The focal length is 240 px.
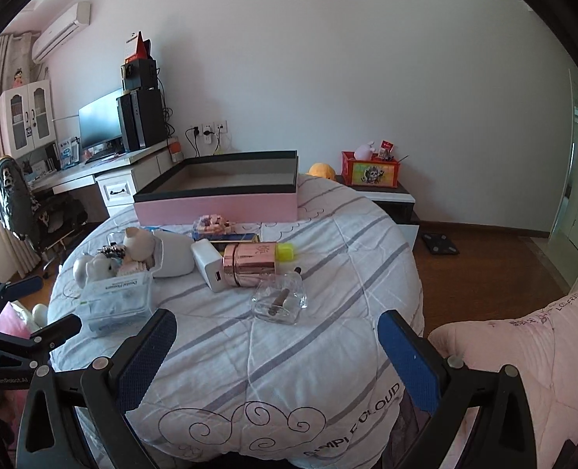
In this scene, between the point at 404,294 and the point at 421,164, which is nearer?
the point at 404,294

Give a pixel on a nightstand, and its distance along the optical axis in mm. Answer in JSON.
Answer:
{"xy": [385, 199], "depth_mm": 1214}

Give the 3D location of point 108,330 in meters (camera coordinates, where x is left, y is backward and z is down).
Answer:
(0.183, -0.179, 0.096)

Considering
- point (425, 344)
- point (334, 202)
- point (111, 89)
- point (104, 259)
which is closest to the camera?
point (425, 344)

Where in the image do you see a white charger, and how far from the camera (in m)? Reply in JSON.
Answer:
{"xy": [210, 263], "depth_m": 0.227}

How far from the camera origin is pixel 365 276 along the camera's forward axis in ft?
0.826

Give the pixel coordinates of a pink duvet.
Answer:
(557, 361)

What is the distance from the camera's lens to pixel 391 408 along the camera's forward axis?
0.152 meters

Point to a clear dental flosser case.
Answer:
(117, 300)

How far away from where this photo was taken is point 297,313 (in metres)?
0.211

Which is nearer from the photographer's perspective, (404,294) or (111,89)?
(404,294)

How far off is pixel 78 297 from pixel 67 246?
1.980 metres

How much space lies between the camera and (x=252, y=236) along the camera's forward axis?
27.9 cm

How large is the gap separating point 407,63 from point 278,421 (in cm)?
175.7

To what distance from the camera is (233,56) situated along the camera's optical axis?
3.835ft

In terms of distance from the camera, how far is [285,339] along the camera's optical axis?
18.6 cm

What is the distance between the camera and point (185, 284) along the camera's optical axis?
0.249m

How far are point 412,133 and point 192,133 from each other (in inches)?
57.72

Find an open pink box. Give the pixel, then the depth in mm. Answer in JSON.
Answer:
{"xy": [217, 207], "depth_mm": 355}

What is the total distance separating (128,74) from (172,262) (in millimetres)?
1463

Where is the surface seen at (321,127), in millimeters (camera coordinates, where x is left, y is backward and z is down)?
(-209, -1402, -672)

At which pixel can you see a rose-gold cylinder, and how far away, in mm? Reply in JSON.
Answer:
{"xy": [250, 265], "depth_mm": 228}

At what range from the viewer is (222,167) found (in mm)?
556
